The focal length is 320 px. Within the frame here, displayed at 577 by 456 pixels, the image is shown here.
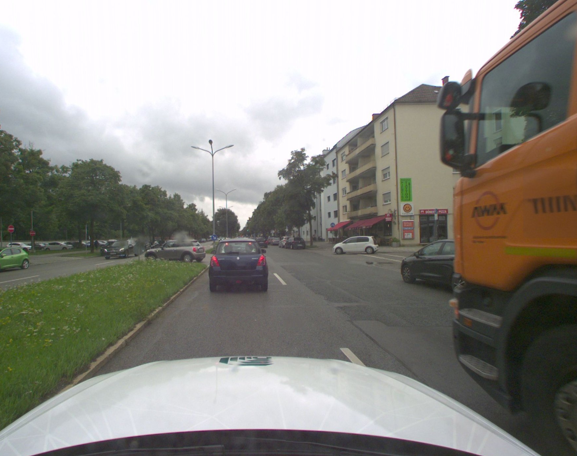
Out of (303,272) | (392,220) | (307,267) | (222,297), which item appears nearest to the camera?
(222,297)

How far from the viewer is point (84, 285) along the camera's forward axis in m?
8.41

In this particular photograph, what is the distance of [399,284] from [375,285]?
770mm

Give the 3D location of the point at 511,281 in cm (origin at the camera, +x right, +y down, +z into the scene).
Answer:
(156, 37, 252)

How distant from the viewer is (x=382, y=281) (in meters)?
11.3

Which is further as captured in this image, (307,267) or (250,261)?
(307,267)

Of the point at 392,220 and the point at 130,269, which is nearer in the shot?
the point at 130,269

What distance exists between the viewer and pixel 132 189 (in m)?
43.7

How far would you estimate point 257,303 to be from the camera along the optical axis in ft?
27.6

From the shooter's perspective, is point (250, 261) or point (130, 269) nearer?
point (250, 261)

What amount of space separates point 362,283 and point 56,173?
4678 centimetres

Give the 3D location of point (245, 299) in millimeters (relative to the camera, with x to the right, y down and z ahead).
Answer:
(-1083, 1765, 7821)

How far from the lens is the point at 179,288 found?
8.30m

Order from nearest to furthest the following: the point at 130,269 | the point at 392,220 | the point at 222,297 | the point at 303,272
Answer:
the point at 222,297
the point at 130,269
the point at 303,272
the point at 392,220

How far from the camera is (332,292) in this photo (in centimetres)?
875

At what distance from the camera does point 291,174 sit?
38288mm

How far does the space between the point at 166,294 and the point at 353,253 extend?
2305 centimetres

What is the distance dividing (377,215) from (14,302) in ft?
125

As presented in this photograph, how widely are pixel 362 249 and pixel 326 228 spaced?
34567mm

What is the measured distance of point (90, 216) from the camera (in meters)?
33.8

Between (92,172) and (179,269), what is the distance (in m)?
28.7

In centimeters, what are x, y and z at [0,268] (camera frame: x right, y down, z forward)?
(-1655, 232, 1617)

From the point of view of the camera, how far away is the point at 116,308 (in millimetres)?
5254
